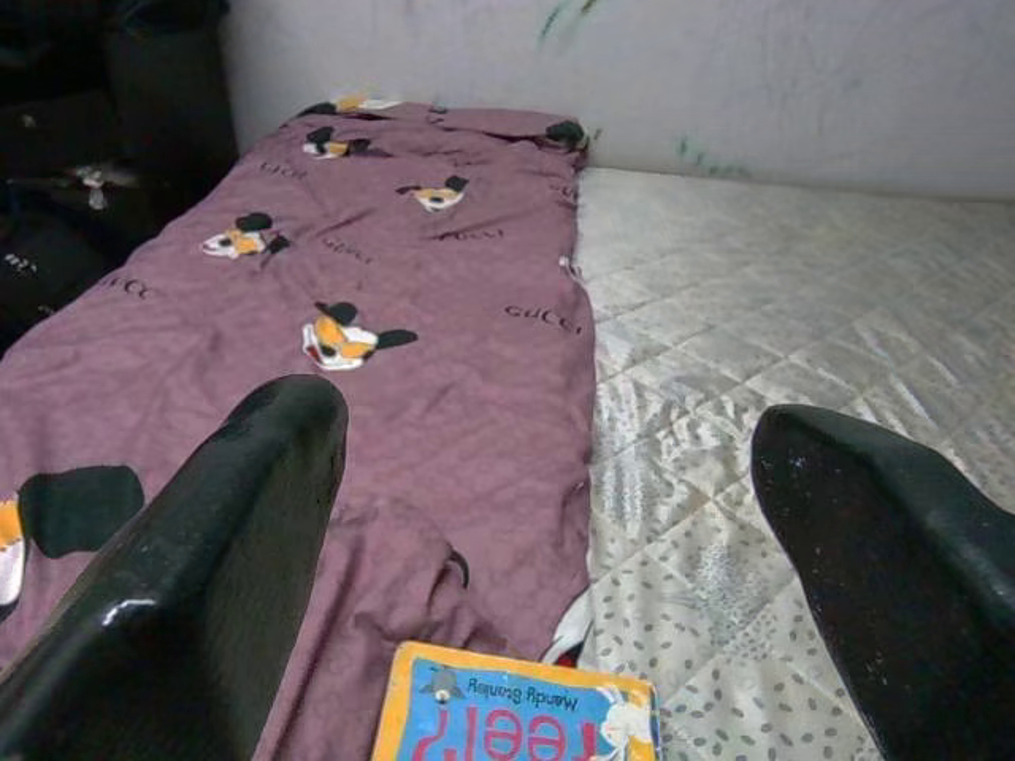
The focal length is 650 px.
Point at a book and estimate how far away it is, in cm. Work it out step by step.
Position in the image: (517, 723)
Endpoints: (384, 701), (654, 701)
Apparent span = 654 - 384 = 270 px
Real span ≈ 16.5 cm
Distance = focal length × real span / apparent span = 650 × 16.5 / 270 = 39.7 cm
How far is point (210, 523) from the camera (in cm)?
6.2
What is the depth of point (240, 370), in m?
0.661
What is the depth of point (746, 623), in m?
0.480
